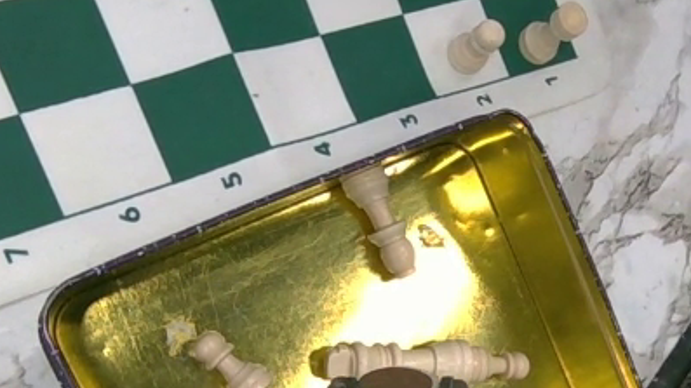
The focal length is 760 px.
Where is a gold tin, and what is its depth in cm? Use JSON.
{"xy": [268, 277], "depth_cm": 27.4}
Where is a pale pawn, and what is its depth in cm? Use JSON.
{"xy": [474, 46], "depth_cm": 29.8}
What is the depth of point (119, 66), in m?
0.260
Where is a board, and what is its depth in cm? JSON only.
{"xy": [26, 63], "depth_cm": 24.8}
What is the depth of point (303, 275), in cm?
27.9
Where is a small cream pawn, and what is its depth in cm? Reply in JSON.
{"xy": [540, 39], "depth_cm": 32.0}
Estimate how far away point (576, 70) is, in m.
0.337
